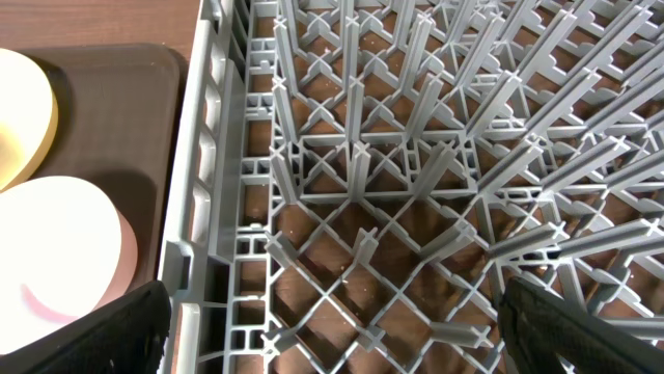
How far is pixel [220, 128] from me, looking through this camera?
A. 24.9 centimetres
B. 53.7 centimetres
A
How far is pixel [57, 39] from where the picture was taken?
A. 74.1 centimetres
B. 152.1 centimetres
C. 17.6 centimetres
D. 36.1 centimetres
D
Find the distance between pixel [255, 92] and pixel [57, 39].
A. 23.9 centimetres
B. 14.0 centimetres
A
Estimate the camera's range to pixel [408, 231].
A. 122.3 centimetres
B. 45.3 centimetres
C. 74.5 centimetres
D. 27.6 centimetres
D
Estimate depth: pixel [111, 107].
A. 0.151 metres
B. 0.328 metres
B
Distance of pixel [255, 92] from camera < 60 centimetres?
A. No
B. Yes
B
